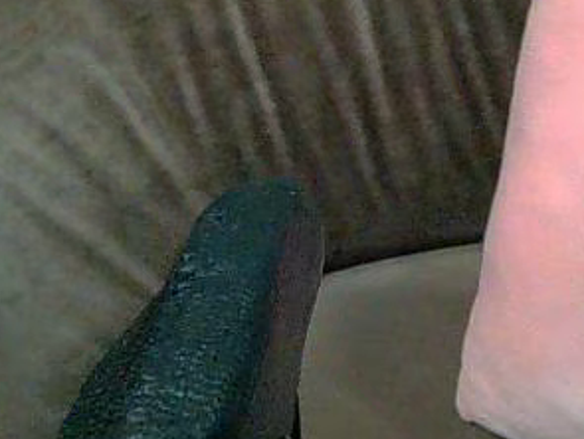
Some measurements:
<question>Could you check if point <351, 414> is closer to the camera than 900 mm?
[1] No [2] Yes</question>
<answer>2</answer>
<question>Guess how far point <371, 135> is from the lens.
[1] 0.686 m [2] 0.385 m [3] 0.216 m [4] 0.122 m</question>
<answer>1</answer>
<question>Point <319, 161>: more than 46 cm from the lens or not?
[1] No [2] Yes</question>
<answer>2</answer>
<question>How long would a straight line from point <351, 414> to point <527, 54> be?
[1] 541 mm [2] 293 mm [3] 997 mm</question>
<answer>2</answer>
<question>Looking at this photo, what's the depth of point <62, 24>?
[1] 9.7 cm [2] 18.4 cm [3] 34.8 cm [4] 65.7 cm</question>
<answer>4</answer>
